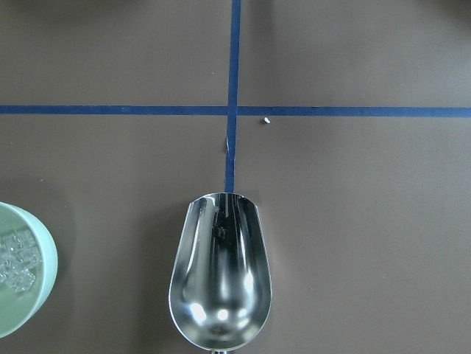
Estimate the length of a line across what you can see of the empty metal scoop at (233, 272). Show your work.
Actual size ≈ 9.4 cm
Opposite edges: (172, 272), (269, 272)
Size in pixels = 269 − 172 = 97 px
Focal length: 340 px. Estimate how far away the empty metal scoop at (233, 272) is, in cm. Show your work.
Depth = focal length × actual size ÷ size in pixels = 340 × 9.4 ÷ 97 = 32.9 cm
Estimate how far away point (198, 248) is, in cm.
33.8
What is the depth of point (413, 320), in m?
0.34
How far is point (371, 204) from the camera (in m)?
0.35
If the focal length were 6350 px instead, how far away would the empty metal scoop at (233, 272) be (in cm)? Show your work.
Depth = focal length × actual size ÷ size in pixels = 6350 × 9.4 ÷ 97 = 615.4 cm
